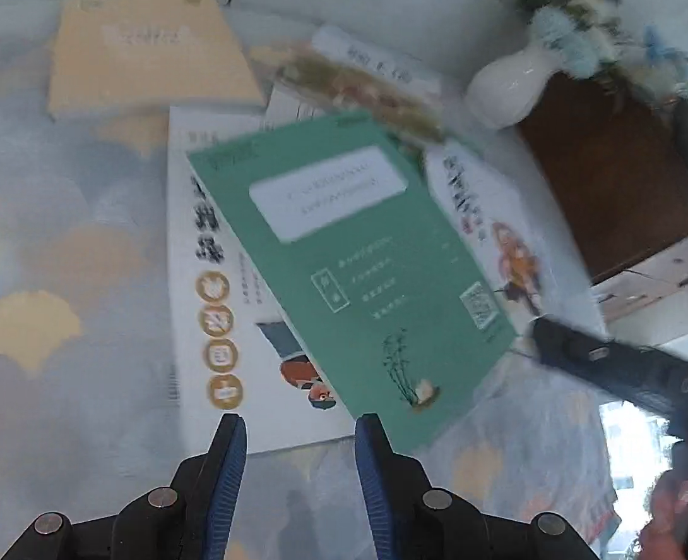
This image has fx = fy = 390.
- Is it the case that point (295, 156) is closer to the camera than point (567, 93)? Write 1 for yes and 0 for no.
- 1
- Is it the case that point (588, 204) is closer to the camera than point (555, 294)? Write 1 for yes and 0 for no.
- 0
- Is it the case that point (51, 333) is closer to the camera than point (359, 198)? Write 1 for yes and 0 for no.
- 1
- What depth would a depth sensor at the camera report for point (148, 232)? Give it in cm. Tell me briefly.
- Point (148, 232) sits about 18 cm away.
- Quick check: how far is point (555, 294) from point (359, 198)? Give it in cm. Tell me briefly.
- Roughly 28 cm.
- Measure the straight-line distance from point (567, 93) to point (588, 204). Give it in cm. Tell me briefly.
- They're about 20 cm apart.
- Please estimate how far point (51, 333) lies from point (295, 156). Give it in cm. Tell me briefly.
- Roughly 18 cm in a straight line.
